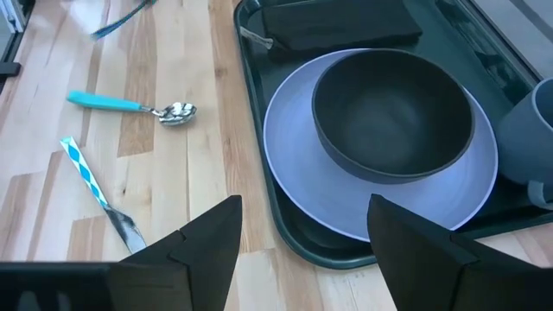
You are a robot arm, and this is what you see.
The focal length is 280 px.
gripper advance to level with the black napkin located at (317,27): 15.4 in.
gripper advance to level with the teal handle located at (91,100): 11.3 in.
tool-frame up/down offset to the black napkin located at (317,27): Up 3.7 in.
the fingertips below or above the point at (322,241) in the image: Above.
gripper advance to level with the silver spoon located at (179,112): 10.4 in.
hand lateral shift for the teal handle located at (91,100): Left 10.5 in.
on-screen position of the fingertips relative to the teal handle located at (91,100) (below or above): Below.
